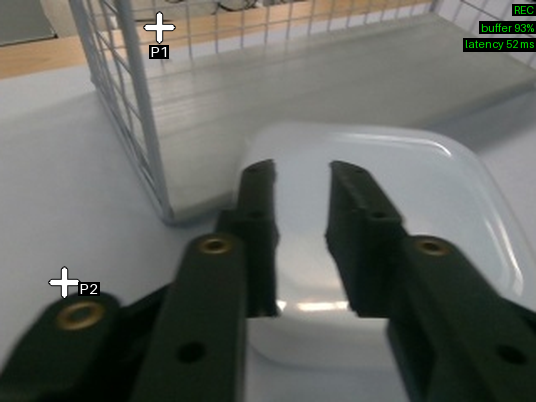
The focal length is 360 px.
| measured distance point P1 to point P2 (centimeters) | 28.5 |
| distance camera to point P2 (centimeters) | 18.8 |
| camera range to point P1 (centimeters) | 37.1 |
